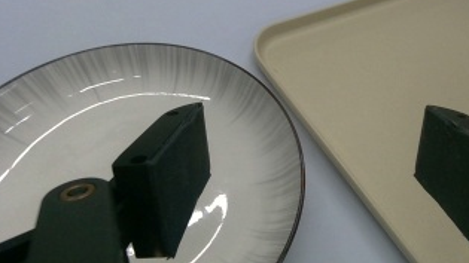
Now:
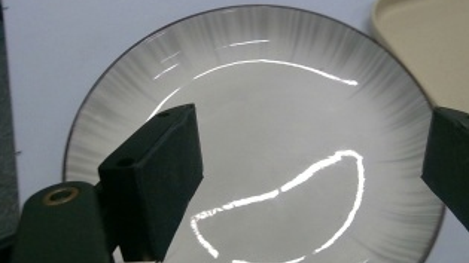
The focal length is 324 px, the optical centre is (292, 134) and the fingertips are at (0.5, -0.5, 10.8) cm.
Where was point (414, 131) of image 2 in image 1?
[282, 152]
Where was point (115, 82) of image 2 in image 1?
out of view
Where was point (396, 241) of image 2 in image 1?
[254, 257]
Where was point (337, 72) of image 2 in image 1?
[217, 100]
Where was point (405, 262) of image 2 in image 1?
out of view
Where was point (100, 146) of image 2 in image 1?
out of view
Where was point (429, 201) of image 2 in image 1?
[287, 217]
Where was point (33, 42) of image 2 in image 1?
out of view
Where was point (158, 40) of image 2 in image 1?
[26, 83]
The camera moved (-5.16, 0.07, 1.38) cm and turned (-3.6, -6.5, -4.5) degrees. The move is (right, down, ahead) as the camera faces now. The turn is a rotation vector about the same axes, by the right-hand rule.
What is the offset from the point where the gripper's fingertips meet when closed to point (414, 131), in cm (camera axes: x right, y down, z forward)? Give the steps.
In image 1: (282, 152)
Lens distortion: small
Without the rotation = (282, 152) rotated by (3.6, 6.5, 4.5) degrees = (318, 132)
Shift in x = 318 - 414 = -96 px
Pixels from centre = 318 - 292 = 26 px
Depth = (focal length * move right - pixels from centre * move ahead) / shift = (324 * (-5.16) - 26 * 1.38) / (-96) = (-1671.84 - 35.88) / (-96) = -1707.72 / (-96) = 17.8 cm
Right of the camera = (x - centre x) * depth / focal length = (414 - 292) * 17.8 / 324 = 6.7 cm
Down from the camera = (y - centre y) * depth / focal length = (131 - 134) * 17.8 / 324 = -0.2 cm
From the fingertips = (right, down, depth) - fingertips = (6.7, -0.2, 17.8) - (0.5, -0.5, 10.8) = (6.2, 0.3, 7.0) cm
If I closed now, would that point be between the fingertips? no
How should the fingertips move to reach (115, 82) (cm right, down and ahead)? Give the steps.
In image 1: out of view, so can't triangulate
Estimated depth ~ 17.0 cm
Right of the camera = (x - centre x) * depth / focal length = (115 - 292) * 17.0 / 324 = -9.3 cm
Down from the camera = (y - centre y) * depth / focal length = (82 - 134) * 17.0 / 324 = -2.7 cm
From the fingertips = (right, down, depth) - fingertips = (-9.3, -2.7, 17.0) - (0.5, -0.5, 10.8) = (-9.8, -2.2, 6.2) cm
If I closed now, would that point be between the fingertips? no
